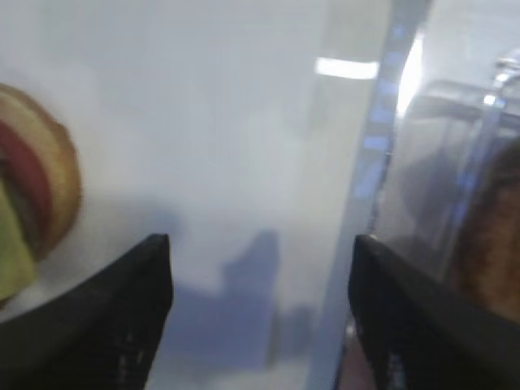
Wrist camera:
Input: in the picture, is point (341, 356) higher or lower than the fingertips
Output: Lower
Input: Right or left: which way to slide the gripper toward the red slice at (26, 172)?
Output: Left
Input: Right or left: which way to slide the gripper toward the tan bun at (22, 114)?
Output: Left
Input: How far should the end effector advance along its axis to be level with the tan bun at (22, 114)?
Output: Around 7.5 cm
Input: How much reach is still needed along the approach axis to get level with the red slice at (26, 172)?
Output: Around 6.1 cm
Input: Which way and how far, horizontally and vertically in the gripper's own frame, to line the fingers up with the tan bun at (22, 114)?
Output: Left: 10.7 cm, up: 3.1 cm
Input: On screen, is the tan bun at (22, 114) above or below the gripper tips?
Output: Above
